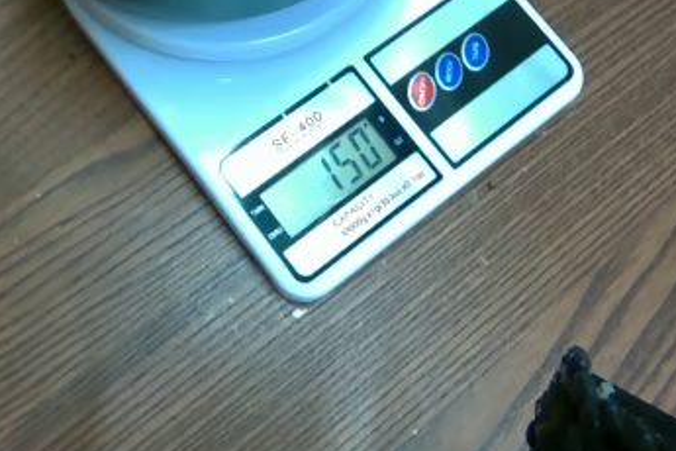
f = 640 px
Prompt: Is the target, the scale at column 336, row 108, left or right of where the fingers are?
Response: right

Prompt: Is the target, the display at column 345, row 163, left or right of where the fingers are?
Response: right

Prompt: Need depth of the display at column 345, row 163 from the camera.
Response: 0.239 m

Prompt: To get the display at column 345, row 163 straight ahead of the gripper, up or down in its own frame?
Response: down

